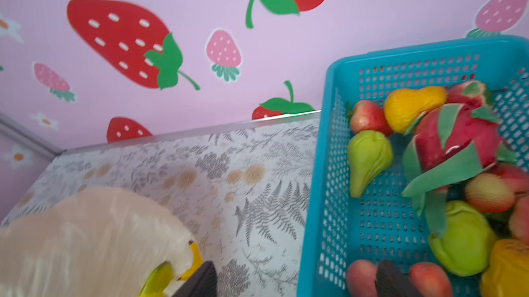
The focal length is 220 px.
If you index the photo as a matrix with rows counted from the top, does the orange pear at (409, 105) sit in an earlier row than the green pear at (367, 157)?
yes

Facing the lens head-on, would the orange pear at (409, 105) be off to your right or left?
left

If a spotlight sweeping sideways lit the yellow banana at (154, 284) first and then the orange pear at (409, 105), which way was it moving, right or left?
right

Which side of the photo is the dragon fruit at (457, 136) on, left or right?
right

